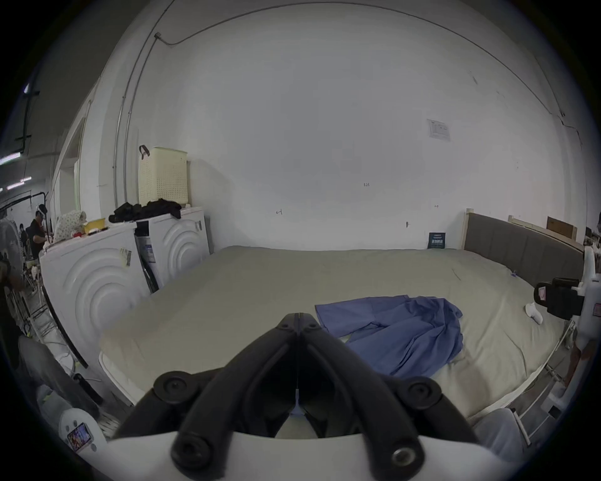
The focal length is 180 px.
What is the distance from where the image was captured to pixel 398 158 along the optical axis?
108.8cm

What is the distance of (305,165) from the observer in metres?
1.196

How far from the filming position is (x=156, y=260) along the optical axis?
2.528ft

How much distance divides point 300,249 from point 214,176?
93.6 centimetres

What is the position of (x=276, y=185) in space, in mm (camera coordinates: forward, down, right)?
(1258, -411, -178)

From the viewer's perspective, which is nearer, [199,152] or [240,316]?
[240,316]

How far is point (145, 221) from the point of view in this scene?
0.715 metres

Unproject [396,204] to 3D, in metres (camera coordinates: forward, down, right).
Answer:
(1.179, -0.269, 0.703)

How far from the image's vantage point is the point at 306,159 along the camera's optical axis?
1.185 meters

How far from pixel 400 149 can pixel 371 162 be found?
0.882 feet

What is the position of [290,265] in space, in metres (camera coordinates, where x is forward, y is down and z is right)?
(0.972, 0.133, -0.059)

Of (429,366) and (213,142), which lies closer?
(429,366)

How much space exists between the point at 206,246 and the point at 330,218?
0.985 metres

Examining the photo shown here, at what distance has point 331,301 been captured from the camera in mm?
632

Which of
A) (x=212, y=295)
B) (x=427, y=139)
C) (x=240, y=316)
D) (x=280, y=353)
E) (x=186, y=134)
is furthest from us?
(x=186, y=134)

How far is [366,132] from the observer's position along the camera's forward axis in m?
1.074

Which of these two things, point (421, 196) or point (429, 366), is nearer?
point (429, 366)

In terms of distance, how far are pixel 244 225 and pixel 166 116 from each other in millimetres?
1486

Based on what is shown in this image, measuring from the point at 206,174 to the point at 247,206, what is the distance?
486mm

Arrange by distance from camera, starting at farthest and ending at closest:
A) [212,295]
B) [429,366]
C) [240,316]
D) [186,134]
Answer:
[186,134], [212,295], [240,316], [429,366]

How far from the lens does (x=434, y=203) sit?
112.6 centimetres

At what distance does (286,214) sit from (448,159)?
4.629 ft

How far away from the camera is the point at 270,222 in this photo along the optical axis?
1.334 metres
